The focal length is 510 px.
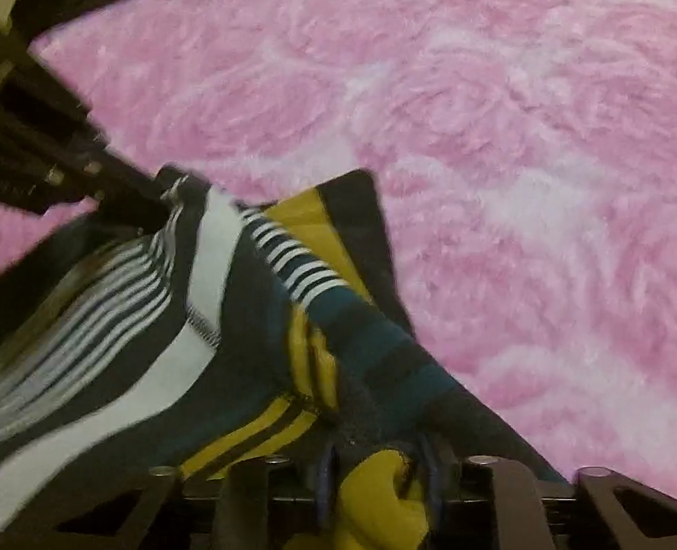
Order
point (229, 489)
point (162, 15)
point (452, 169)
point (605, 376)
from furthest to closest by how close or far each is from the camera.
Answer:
point (162, 15)
point (452, 169)
point (605, 376)
point (229, 489)

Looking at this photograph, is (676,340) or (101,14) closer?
(676,340)

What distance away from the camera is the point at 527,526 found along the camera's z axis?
0.218 feet

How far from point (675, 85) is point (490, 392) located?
0.837ft

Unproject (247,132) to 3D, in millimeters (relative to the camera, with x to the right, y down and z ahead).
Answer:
(-61, -94, 332)

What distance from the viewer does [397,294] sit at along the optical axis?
0.754 feet

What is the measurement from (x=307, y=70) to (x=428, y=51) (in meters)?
0.089

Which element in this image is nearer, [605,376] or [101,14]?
[605,376]

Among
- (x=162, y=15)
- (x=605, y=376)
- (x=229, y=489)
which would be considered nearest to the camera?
(x=229, y=489)

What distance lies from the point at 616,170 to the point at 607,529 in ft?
0.785

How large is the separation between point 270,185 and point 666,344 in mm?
223

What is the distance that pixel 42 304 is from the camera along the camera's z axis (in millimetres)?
236

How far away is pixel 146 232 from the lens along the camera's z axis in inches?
9.92

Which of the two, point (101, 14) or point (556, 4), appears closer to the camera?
point (556, 4)

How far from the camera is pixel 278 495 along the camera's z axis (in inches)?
3.39

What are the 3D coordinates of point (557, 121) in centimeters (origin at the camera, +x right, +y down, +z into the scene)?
(12.9, -9.3, 28.1)

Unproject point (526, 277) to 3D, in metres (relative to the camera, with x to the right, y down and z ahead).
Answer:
(0.085, 0.001, 0.227)

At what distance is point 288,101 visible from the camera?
0.343m

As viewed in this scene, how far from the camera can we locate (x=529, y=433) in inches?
7.36

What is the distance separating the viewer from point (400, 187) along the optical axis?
0.896 ft

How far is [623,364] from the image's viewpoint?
0.192 m

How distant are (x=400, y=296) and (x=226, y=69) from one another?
26.5 centimetres

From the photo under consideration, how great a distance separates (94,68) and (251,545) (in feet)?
1.751
